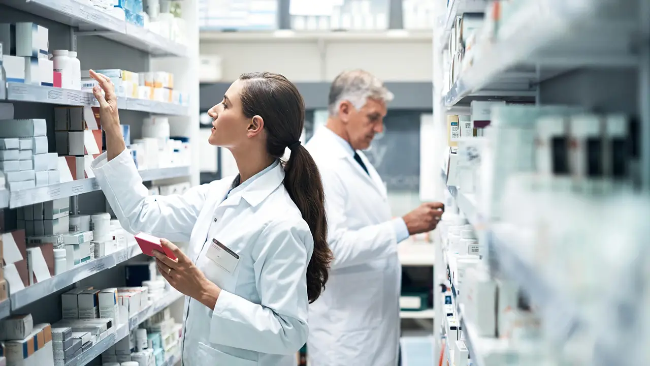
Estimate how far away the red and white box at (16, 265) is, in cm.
184.0
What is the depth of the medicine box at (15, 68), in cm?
177.3
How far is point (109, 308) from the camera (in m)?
2.453
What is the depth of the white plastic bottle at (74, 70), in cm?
216.4
